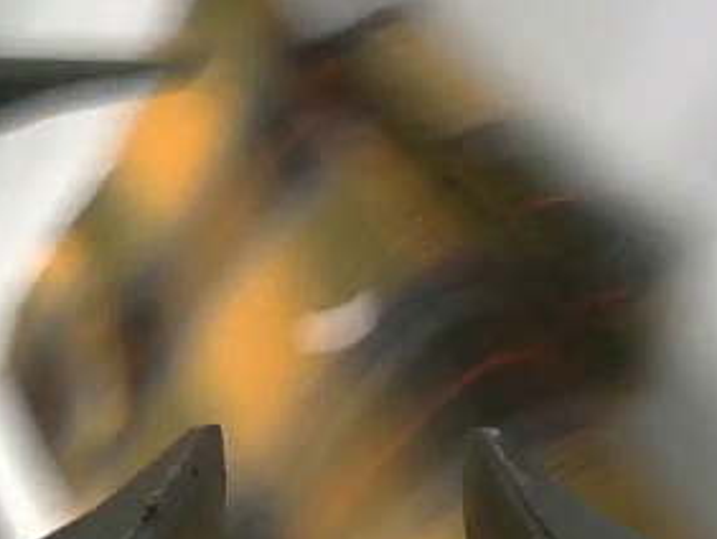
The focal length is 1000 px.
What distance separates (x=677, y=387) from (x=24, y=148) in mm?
375

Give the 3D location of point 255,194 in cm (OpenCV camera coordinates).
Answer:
(-3.4, -2.5, 33.1)

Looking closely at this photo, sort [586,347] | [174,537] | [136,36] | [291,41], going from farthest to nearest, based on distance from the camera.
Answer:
[136,36] → [291,41] → [586,347] → [174,537]

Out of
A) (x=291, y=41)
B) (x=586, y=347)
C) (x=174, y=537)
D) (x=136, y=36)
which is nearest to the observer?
(x=174, y=537)

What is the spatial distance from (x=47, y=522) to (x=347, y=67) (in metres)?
0.329

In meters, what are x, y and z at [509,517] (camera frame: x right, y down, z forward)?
(0.017, 0.028, 0.115)

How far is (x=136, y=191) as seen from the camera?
377 mm

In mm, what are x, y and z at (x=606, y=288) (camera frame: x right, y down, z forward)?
(67, 5, 272)

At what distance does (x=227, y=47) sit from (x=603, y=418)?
0.572ft

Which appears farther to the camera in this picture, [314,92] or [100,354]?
[100,354]

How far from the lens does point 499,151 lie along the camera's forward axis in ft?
0.992

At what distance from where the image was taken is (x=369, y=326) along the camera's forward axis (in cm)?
29.1

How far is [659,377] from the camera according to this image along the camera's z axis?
0.275 m

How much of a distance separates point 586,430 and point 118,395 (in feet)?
0.624

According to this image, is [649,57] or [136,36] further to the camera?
[136,36]

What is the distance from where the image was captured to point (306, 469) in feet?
0.992

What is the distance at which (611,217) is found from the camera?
282mm

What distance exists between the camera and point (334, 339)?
29.9 cm

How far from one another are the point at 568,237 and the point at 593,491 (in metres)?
0.070

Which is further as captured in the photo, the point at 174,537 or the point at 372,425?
the point at 372,425

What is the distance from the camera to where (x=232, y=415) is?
32.7cm

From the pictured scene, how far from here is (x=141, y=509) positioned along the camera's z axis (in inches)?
4.22

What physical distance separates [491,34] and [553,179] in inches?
2.09
